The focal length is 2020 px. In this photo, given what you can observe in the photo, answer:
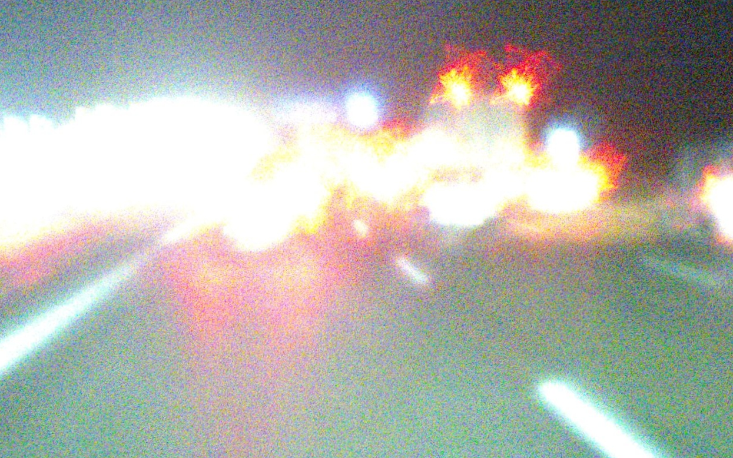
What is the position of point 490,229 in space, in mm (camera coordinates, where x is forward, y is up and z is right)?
(40266, -20, 2470)

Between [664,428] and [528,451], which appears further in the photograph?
[664,428]

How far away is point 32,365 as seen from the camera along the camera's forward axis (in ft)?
50.9

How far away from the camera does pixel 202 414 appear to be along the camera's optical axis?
1232 cm

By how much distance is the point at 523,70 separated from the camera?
73.2 meters

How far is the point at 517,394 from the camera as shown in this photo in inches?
524

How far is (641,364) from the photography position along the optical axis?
52.5ft

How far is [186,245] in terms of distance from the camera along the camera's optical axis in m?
29.0

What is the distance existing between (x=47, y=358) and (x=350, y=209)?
44.9 feet

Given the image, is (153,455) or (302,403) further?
(302,403)

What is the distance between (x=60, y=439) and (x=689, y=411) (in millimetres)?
3964

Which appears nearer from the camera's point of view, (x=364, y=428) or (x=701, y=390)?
(x=364, y=428)

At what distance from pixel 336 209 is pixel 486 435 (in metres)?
17.6

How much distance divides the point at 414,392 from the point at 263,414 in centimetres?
156

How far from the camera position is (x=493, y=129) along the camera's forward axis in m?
73.4

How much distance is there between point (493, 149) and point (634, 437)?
62.3 m

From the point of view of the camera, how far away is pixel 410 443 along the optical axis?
11410 millimetres

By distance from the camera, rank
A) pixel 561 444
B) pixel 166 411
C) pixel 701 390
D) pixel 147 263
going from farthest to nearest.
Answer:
pixel 147 263, pixel 701 390, pixel 166 411, pixel 561 444

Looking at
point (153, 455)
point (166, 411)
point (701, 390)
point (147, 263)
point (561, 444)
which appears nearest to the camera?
point (153, 455)

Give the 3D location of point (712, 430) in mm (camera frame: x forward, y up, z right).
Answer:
(12043, -1183, 2046)

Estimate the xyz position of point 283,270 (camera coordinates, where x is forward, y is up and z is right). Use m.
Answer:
(29.12, -0.59, -1.20)

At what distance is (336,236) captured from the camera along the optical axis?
1148 inches

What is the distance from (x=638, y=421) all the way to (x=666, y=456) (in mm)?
1980
